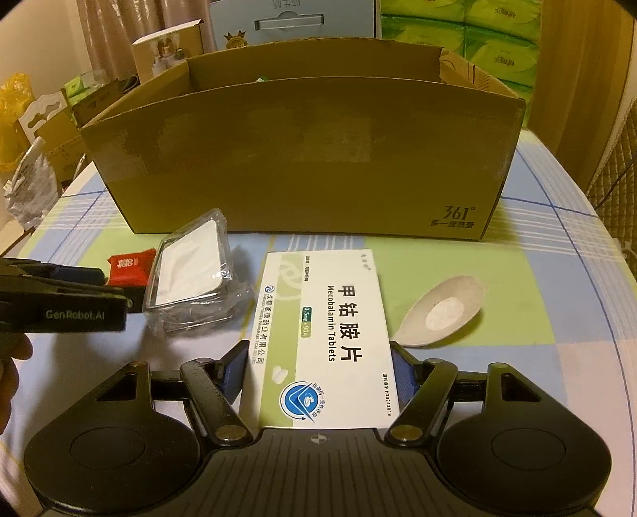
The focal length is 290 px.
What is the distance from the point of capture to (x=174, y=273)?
17.5cm

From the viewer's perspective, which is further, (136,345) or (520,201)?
(520,201)

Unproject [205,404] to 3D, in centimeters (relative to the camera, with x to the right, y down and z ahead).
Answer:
(-2.8, 3.6, 6.4)

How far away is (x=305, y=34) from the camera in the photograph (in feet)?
1.25

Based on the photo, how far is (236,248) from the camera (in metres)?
0.24

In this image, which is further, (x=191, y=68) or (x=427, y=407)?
(x=191, y=68)

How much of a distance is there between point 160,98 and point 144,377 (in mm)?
319

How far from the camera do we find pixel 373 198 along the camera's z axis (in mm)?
209

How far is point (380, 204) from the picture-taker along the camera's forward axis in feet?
0.69

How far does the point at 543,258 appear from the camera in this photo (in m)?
0.21

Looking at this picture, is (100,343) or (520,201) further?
(520,201)

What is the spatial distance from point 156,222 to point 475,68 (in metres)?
0.32

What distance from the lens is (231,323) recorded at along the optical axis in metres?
0.19

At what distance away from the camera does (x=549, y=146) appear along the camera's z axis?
1.993 ft

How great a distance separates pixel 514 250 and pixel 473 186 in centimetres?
8.2

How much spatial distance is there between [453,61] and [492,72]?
0.634 ft

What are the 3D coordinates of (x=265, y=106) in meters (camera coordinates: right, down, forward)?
(-0.032, -0.093, 0.164)
